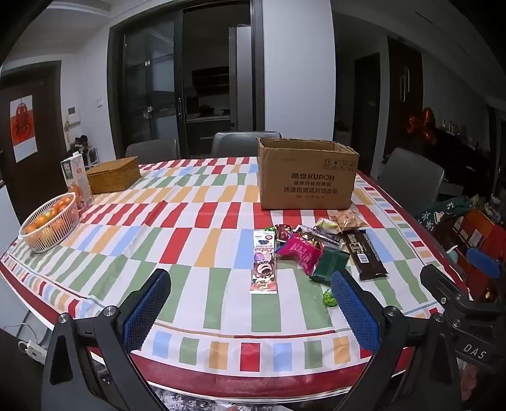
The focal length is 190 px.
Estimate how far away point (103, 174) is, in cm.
57.8
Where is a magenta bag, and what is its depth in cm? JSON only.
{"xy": [300, 249], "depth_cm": 30.7}
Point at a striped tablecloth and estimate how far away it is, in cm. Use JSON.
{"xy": [221, 246], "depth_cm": 36.2}
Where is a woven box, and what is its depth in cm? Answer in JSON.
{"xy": [114, 174], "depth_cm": 57.9}
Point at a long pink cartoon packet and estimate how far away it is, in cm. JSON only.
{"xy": [264, 262], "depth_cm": 30.6}
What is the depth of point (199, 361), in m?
0.176
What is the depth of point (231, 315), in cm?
23.8
